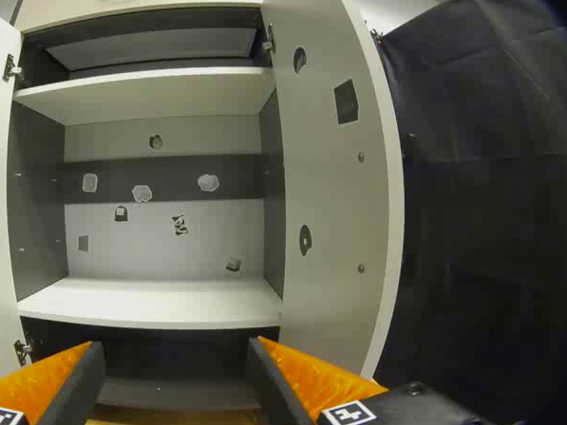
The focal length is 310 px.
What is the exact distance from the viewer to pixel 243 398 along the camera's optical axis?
47.0 centimetres

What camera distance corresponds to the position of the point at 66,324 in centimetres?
53.9

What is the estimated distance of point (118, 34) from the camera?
1.445 feet

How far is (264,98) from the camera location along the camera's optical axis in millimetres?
597

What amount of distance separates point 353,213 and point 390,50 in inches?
46.26

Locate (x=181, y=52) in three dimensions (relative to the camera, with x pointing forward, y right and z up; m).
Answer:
(0.601, -0.207, 0.437)

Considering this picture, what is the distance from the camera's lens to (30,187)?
0.432 metres

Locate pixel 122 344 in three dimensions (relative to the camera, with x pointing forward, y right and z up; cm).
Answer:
(60.4, -36.5, -38.3)

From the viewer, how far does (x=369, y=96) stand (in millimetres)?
225

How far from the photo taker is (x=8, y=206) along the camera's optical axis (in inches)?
13.77

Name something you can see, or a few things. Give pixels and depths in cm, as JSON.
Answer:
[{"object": "shoe cabinet", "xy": [151, 300], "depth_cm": 49.5}]

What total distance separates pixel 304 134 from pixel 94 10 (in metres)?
0.431

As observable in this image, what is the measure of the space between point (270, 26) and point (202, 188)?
440mm

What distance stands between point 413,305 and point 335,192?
3.089 feet

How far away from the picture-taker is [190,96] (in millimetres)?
535

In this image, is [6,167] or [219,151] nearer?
[6,167]

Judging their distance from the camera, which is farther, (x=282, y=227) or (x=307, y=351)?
(x=282, y=227)

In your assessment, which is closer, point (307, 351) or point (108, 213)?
point (307, 351)
